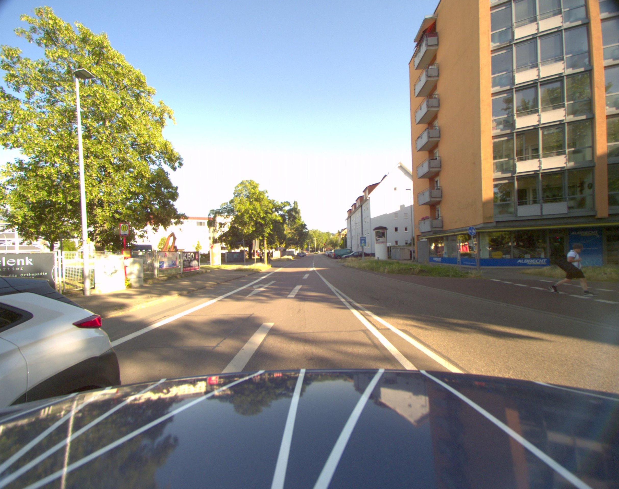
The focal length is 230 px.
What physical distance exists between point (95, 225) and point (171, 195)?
4367 millimetres

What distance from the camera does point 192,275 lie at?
16878 millimetres

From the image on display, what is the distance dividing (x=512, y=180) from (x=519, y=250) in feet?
18.5

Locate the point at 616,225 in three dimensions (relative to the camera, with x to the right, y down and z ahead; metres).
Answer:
(16.91, -1.02, 13.40)

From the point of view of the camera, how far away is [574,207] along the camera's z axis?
1517 cm

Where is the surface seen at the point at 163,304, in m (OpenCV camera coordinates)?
(-5.42, 2.23, 8.33)

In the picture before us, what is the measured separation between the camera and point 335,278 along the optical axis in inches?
569

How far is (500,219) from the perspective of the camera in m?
15.4

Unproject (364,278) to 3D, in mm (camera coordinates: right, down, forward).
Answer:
(3317, 2117, 14254)

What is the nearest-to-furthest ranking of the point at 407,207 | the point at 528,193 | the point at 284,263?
the point at 528,193
the point at 284,263
the point at 407,207

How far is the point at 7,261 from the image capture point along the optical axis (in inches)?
273

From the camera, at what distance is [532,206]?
14.8m

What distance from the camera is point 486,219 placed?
15.6 meters

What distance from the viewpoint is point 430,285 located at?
1116cm

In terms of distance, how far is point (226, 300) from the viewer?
8.64 metres

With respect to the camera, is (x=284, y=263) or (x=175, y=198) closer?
(x=175, y=198)

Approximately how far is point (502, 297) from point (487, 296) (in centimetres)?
43

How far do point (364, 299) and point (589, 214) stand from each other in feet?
51.4

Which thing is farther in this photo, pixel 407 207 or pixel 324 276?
pixel 407 207

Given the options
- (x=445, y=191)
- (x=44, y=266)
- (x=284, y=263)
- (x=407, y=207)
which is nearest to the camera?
(x=44, y=266)

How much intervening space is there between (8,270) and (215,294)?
247 inches

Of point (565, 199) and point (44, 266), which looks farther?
point (565, 199)

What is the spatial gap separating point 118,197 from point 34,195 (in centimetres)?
290
